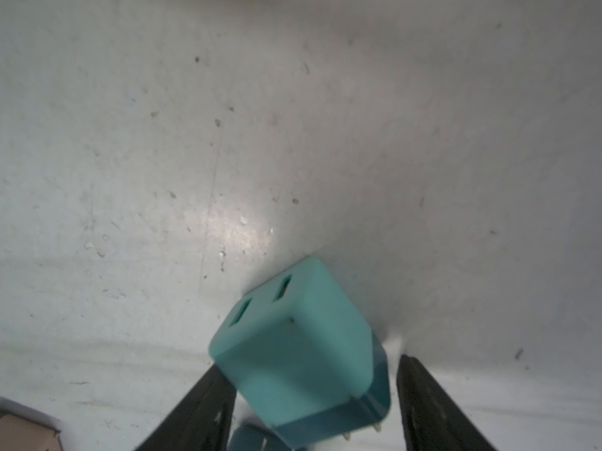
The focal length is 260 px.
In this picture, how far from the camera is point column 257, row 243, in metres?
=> 0.090
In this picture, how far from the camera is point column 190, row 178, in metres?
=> 0.085
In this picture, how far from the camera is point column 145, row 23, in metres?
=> 0.070
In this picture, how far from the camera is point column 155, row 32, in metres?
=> 0.071
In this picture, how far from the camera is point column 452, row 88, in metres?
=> 0.061
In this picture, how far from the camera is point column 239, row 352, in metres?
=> 0.074
